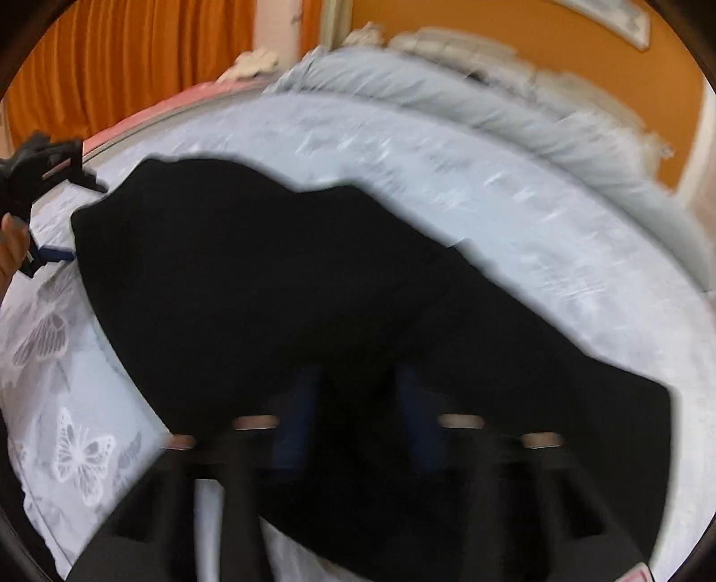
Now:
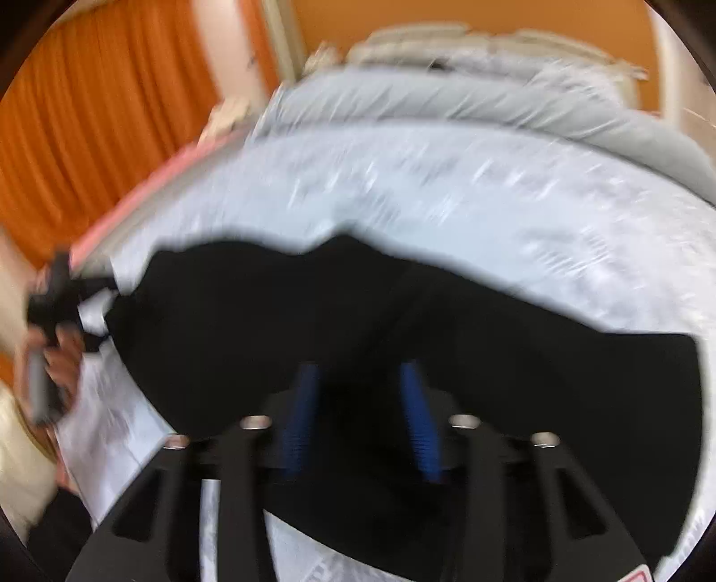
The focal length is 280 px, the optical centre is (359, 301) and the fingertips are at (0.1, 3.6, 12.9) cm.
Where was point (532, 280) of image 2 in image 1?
[529, 286]
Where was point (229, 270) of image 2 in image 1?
[219, 192]
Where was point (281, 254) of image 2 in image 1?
[281, 187]
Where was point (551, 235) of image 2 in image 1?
[551, 253]
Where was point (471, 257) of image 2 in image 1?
[474, 246]
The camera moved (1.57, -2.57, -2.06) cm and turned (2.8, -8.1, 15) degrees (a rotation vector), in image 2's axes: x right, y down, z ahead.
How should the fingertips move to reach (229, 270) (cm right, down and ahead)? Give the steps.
In image 1: (219, 192)
Lens distortion: too large to triangulate
Estimated depth ~ 28.3 cm
Right of the camera ~ -14.3 cm
Down from the camera ~ -3.5 cm
Offset = (right, down, depth) - fingertips = (-14.3, -3.5, 28.3) - (0.1, 3.6, 12.9) = (-14.4, -7.1, 15.4) cm
Between the fingers? no
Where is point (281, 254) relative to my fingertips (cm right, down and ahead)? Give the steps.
In image 1: (281, 187)
Lens distortion: too large to triangulate
Estimated depth ~ 28.1 cm
Right of the camera ~ -8.2 cm
Down from the camera ~ -5.0 cm
Offset = (right, down, depth) - fingertips = (-8.2, -5.0, 28.1) - (0.1, 3.6, 12.9) = (-8.3, -8.6, 15.2) cm
Between the fingers? no
